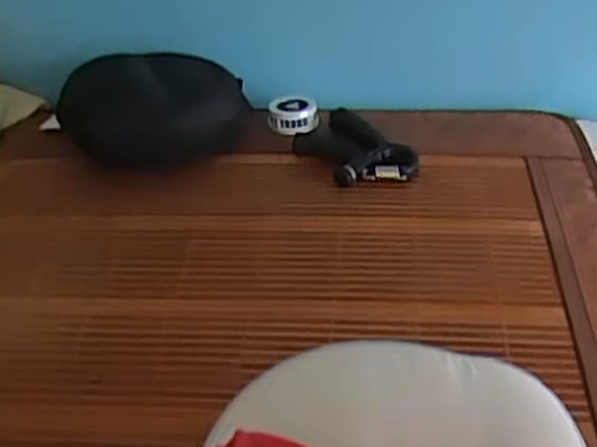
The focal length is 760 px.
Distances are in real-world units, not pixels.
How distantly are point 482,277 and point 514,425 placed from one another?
0.26m

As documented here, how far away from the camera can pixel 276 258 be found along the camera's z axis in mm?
754

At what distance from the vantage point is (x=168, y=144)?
89.1cm

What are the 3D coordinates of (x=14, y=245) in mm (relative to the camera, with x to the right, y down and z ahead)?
(-299, 23, 802)

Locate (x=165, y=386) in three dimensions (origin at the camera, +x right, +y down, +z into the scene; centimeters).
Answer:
(-11.1, 13.7, 63.8)

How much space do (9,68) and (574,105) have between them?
746mm

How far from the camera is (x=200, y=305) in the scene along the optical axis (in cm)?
71.0

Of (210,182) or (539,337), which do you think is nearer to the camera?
(539,337)

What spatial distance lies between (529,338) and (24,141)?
26.29 inches

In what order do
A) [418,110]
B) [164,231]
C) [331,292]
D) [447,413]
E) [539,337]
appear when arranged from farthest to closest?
[418,110] → [164,231] → [331,292] → [539,337] → [447,413]

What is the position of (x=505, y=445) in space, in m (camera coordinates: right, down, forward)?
(0.126, 0.135, 0.461)

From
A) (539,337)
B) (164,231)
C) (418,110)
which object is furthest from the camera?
(418,110)

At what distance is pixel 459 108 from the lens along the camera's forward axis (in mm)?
986

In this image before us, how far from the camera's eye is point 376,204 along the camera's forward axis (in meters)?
0.81

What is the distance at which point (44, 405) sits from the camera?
631 mm

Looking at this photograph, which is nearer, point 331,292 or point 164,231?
point 331,292

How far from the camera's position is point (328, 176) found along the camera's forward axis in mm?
844

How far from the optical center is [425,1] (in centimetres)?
79.2

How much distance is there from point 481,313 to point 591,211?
0.629 feet

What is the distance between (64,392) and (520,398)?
377 millimetres

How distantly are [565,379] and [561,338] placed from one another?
45 millimetres

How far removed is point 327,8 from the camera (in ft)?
2.58

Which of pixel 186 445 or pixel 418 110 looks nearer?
pixel 186 445
